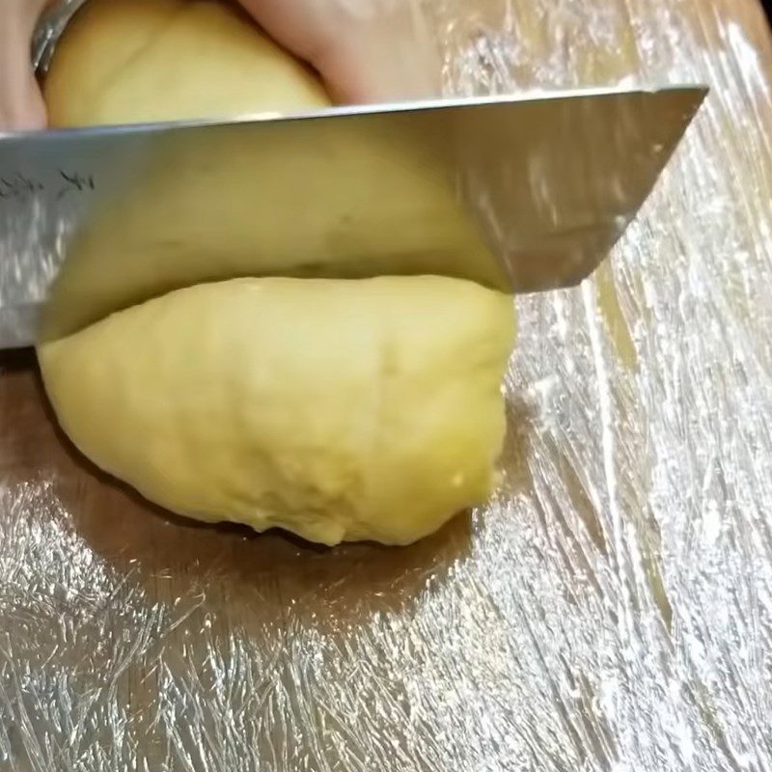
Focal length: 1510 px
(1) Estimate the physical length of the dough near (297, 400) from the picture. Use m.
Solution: 0.110
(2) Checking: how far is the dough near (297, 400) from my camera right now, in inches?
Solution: 14.1
